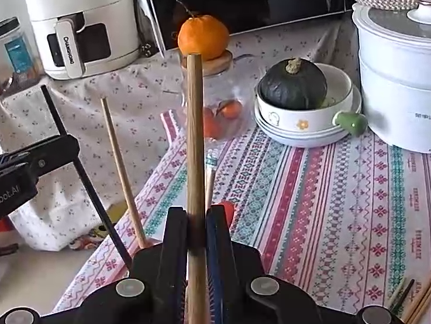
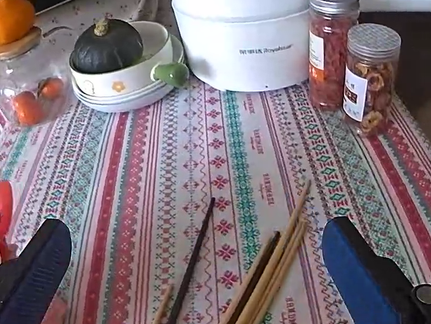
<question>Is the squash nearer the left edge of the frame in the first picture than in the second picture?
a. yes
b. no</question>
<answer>b</answer>
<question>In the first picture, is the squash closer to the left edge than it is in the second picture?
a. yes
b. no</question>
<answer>b</answer>
